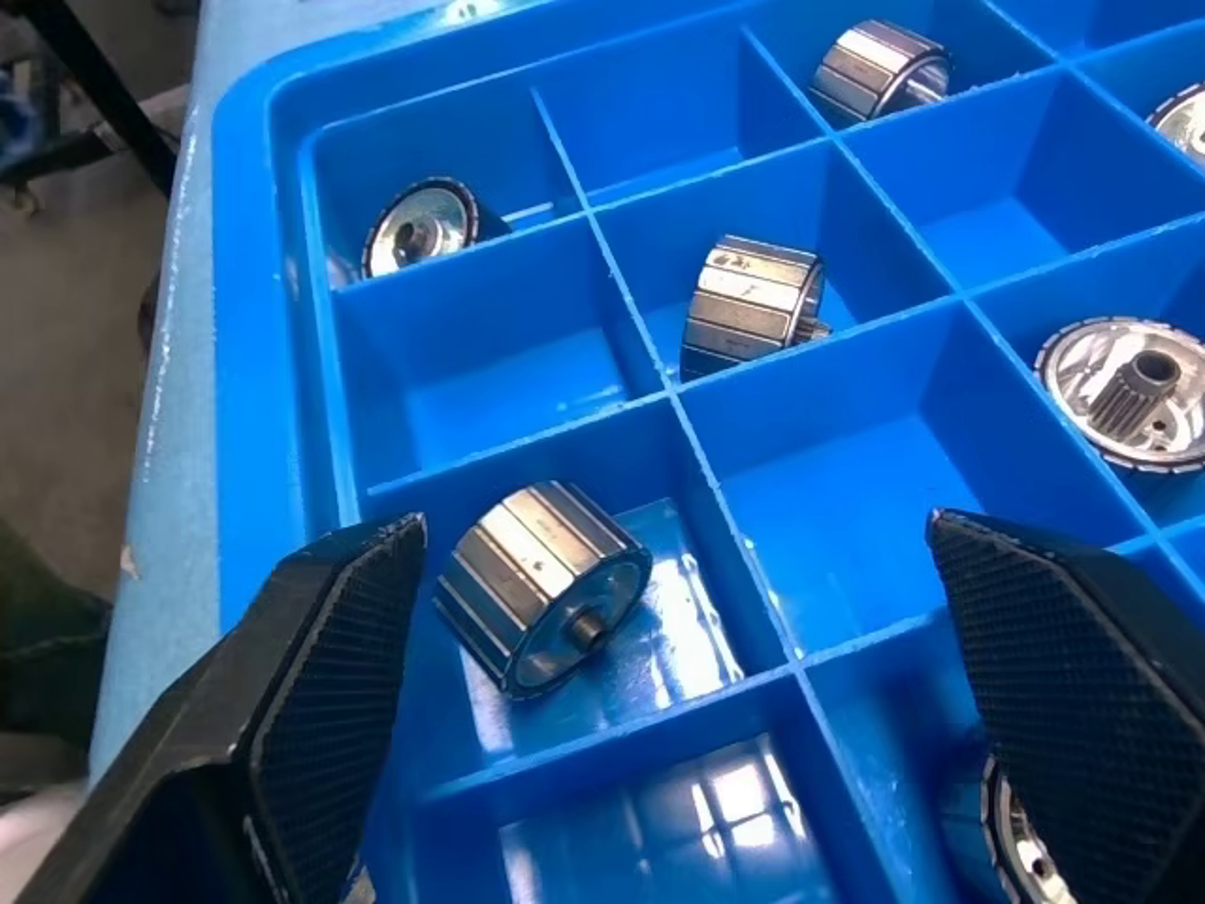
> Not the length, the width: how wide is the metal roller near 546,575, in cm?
It measures about 3.2cm.
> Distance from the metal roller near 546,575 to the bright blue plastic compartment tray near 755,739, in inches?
I'd say 1.9in.
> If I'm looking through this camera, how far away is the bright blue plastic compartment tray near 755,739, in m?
It's 0.128m away.
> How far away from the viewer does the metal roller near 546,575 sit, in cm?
Depth: 11.7cm.
